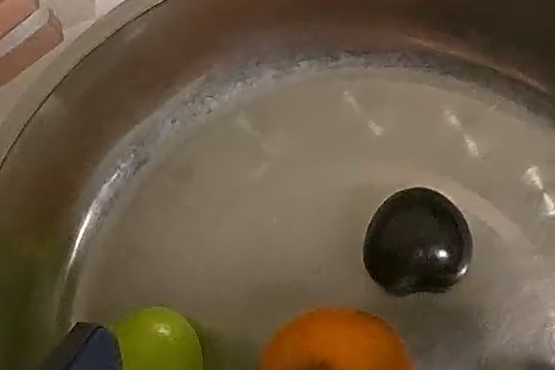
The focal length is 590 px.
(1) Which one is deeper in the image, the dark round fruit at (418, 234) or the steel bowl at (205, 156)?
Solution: the steel bowl
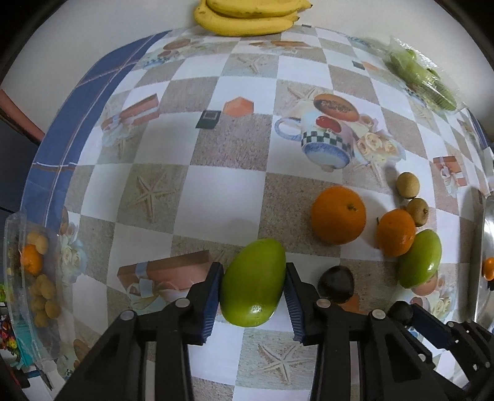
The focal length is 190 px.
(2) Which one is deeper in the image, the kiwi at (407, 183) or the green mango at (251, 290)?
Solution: the kiwi
